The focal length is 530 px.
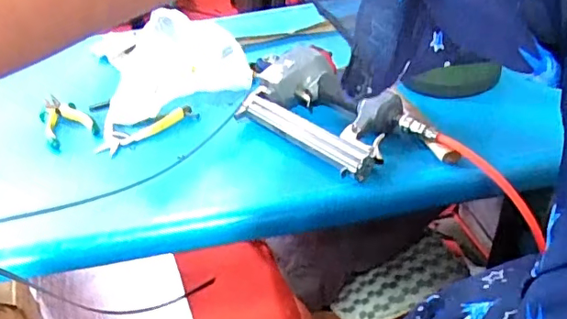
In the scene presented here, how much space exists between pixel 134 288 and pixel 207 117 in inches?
21.30

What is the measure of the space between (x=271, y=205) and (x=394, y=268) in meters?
0.437

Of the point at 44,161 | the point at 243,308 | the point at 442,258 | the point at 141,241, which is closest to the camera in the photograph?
the point at 141,241

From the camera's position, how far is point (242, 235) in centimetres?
60.8

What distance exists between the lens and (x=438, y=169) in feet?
2.088

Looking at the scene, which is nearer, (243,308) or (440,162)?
(440,162)

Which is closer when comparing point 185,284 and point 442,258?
point 442,258

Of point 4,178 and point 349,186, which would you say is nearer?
point 349,186

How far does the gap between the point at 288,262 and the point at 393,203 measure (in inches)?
18.46

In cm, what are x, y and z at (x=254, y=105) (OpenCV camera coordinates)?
(-4.0, -7.5, 73.5)

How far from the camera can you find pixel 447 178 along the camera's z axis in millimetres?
625

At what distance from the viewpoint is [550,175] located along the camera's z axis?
61.9 centimetres

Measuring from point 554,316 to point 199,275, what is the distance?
0.966 metres

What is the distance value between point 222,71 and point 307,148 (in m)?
0.278

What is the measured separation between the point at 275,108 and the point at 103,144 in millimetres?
245

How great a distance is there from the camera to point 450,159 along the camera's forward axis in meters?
0.624

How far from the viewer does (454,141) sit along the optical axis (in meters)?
0.623

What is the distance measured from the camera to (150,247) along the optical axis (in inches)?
23.51

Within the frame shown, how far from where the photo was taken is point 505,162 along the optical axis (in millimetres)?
630

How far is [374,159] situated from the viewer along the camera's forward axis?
0.619 m

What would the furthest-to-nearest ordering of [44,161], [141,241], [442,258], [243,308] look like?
[243,308] → [442,258] → [44,161] → [141,241]

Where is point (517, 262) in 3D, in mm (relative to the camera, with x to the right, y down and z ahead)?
(215, 95, 484)

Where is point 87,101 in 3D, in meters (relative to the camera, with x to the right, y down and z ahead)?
(-0.301, -0.090, 0.809)
